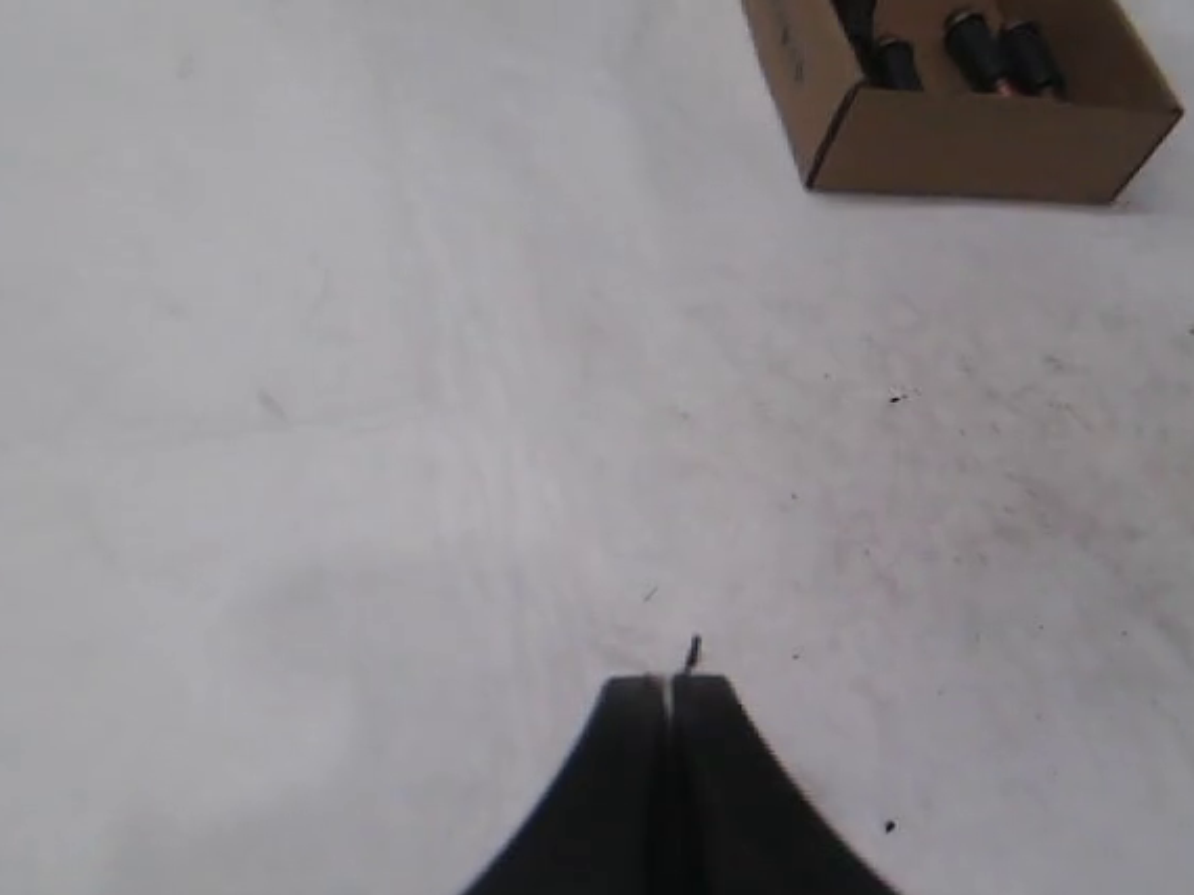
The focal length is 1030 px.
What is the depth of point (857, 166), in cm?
41.1
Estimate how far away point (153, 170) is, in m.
0.326
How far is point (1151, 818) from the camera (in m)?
0.296
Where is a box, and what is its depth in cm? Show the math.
Position in the image: (975, 137)
Edge pixels: (774, 102), (1178, 102)
Apparent span = 1178 − 774 = 404 px
Actual span ≈ 16.2 cm
Depth = focal length × actual span / apparent span = 1030 × 16.2 / 404 = 41.3 cm
